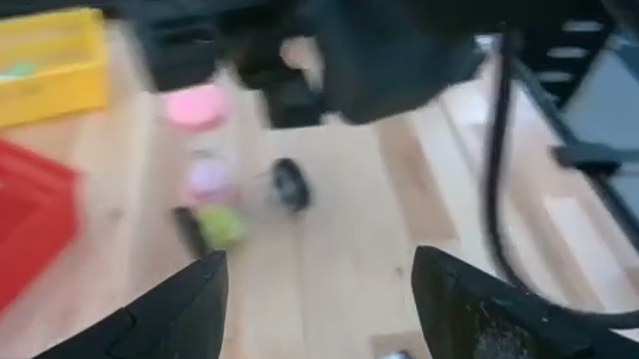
[request] quick check: pixel x=395, y=171 or pixel x=565, y=323 closer to cam?
[reply] Pixel x=565, y=323.
[request] Does the camera see pixel x=143, y=174 from a shorter distance than pixel x=25, y=161?
[reply] Nope.
[request] Report the depth value at pixel x=468, y=333. Report lengths in cm.
[reply] 8.2 centimetres.
[request] What's the range from the camera to pixel x=210, y=319, in cm?
[reply] 8.5 centimetres.
[request] depth of pixel x=2, y=112
Report lengths in cm.
[reply] 40.5 centimetres.
[request] Between pixel x=395, y=171 and pixel x=25, y=161, how far is it, in cm?
[reply] 30.8 centimetres.
